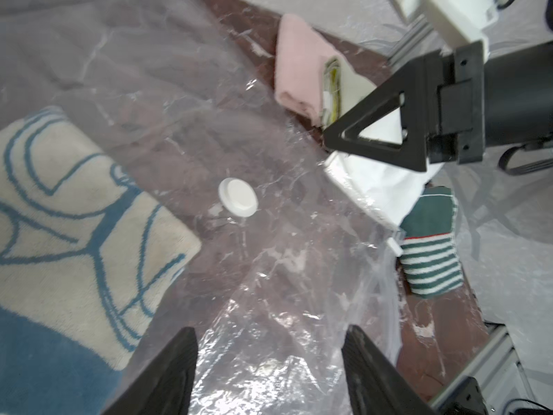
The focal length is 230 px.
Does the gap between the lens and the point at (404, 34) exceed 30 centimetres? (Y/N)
Y.
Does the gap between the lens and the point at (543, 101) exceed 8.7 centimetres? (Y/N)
Y.
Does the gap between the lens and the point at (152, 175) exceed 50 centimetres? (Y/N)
N.
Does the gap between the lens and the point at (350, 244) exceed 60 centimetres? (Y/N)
N.
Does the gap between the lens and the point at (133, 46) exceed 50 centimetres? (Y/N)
N.
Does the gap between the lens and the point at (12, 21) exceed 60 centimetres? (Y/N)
N.
